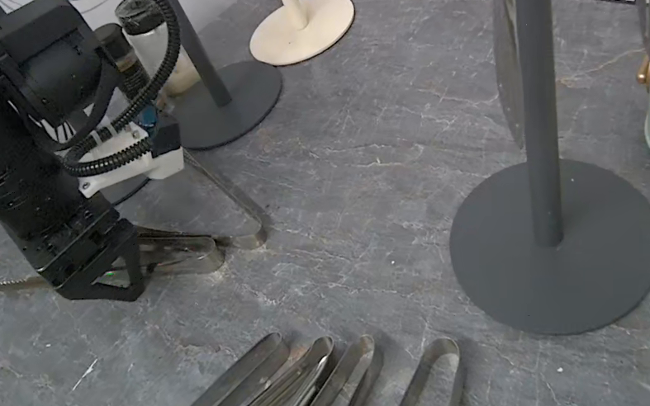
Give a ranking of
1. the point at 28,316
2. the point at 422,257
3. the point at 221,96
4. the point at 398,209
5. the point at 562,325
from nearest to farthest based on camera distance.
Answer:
the point at 562,325 → the point at 422,257 → the point at 398,209 → the point at 28,316 → the point at 221,96

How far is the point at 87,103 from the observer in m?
0.394

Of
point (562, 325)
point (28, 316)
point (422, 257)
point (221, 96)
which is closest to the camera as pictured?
point (562, 325)

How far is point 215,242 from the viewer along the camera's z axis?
0.489 meters

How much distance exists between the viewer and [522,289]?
0.370 m

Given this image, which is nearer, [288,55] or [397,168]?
[397,168]

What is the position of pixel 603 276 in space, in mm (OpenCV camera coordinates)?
(182, 43, 354)

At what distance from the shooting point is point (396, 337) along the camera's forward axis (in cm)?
38.6

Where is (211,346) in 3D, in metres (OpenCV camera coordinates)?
(-0.085, 0.100, 0.439)

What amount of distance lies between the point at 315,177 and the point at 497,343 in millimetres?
223

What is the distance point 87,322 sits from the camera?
0.503 m

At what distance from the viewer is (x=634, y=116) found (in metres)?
0.427

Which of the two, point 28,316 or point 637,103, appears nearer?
point 637,103

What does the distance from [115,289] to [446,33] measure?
0.398 m

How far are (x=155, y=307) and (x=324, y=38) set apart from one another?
13.48 inches

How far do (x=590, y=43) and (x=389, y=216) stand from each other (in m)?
0.250

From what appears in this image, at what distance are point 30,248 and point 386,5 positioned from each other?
45.7 centimetres

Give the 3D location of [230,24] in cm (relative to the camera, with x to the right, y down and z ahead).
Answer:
(-13.0, -23.5, 76.7)

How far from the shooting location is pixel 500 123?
474mm

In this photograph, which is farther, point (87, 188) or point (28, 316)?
point (28, 316)

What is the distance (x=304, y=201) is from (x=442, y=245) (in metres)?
0.138

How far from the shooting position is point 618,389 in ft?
1.030

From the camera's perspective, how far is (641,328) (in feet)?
1.081
